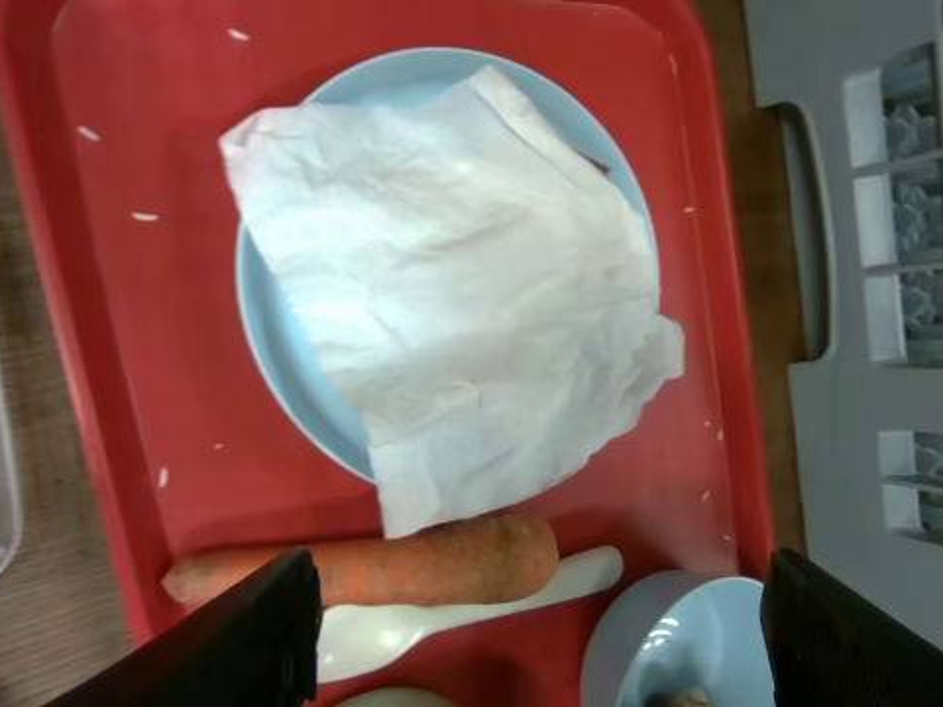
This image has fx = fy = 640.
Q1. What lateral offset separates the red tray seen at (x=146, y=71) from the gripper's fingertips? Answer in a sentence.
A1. In the left-right direction, the red tray seen at (x=146, y=71) is displaced from the claw by 5.5 inches to the left.

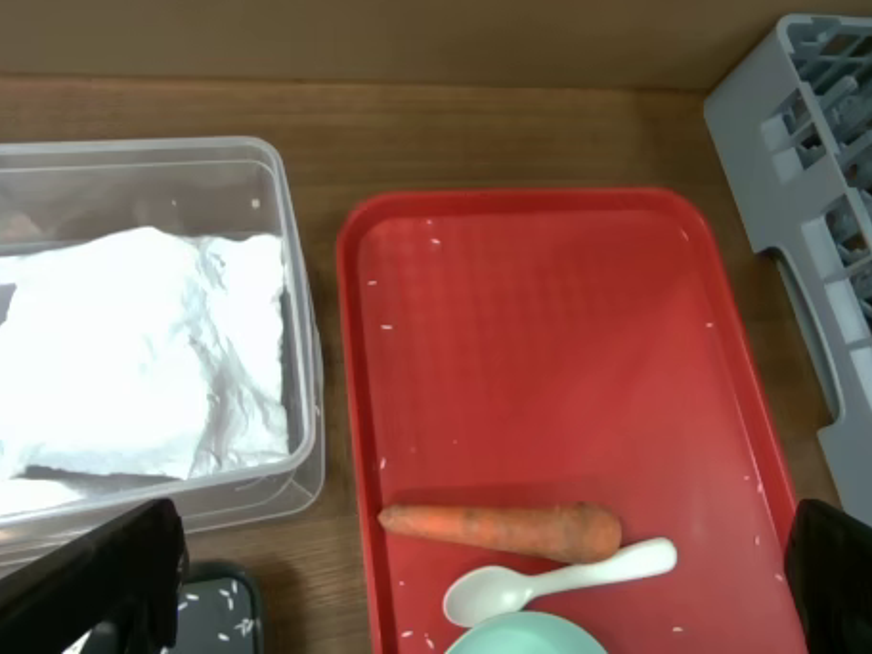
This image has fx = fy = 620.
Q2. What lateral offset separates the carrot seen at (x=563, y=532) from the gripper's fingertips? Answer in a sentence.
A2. In the left-right direction, the carrot seen at (x=563, y=532) is displaced from the claw by 1.7 inches to the right.

